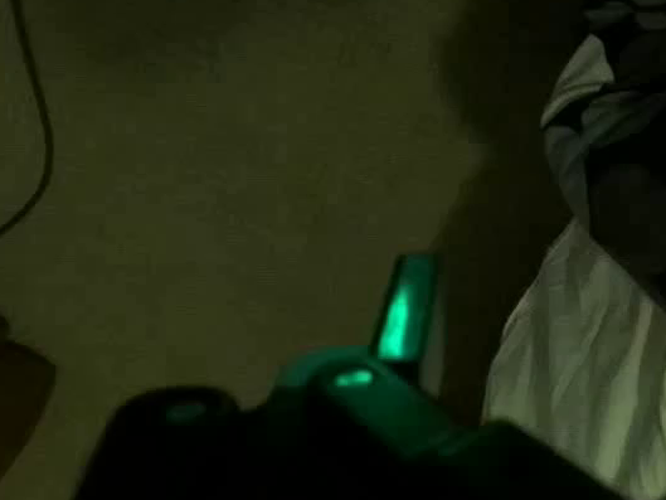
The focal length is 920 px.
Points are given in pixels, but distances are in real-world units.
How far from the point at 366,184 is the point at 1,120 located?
18.87 inches

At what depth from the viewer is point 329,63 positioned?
4.089 feet

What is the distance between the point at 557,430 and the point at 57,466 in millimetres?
967

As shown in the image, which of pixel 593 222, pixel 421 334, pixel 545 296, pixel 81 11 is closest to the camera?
pixel 421 334

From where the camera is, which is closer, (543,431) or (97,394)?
(543,431)

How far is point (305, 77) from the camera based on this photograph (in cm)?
125.6

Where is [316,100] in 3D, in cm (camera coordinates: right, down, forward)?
(-2.0, -20.2, 126.4)

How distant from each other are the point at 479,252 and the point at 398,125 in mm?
215

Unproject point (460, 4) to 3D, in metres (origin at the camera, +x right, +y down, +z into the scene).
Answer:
(0.167, -0.326, 1.203)

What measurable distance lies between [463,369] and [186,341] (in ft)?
1.308

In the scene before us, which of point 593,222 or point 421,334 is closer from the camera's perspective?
point 421,334

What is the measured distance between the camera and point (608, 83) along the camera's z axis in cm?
66.8

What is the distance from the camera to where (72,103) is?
1.296 metres

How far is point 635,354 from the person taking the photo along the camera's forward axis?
0.676 m

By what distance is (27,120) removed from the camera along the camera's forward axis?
1.308m

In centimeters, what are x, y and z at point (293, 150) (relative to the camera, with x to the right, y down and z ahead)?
(-5.0, -13.6, 128.8)

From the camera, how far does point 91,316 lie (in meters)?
1.397

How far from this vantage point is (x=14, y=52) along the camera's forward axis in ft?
4.199

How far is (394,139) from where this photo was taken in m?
1.270

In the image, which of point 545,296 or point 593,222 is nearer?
point 593,222

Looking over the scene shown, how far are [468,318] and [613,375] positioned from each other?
0.652 metres

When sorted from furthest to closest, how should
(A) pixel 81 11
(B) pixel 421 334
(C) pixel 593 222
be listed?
(A) pixel 81 11
(C) pixel 593 222
(B) pixel 421 334

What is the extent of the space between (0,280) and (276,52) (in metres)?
0.499
